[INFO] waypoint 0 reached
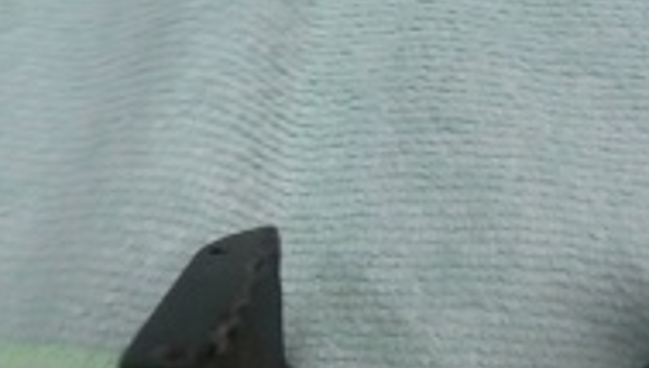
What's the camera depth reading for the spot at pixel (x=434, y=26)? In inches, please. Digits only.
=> 5.3
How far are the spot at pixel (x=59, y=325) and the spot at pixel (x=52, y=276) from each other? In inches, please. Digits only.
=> 0.3
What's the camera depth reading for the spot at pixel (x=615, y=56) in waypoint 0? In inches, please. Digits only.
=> 5.0
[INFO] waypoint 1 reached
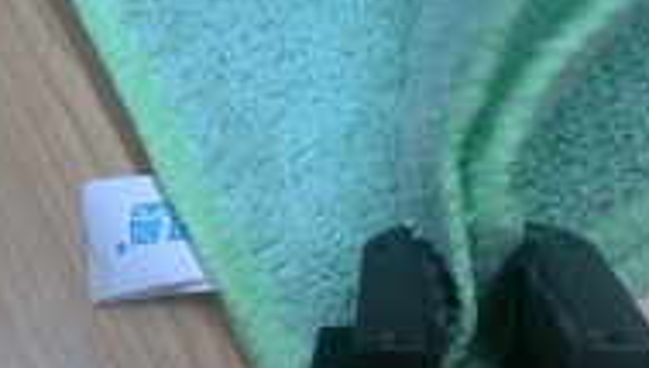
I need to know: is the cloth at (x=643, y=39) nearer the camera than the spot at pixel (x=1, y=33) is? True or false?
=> True
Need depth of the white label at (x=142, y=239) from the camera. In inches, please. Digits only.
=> 5.0
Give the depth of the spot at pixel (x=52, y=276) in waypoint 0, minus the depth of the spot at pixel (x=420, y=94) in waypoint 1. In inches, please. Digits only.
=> 0.8
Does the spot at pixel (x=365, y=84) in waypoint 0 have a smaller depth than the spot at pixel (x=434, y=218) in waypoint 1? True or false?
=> False
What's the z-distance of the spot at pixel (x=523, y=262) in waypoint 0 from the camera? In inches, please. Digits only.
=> 4.4
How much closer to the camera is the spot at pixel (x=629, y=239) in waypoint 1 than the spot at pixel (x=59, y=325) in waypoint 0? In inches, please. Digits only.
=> 0.9
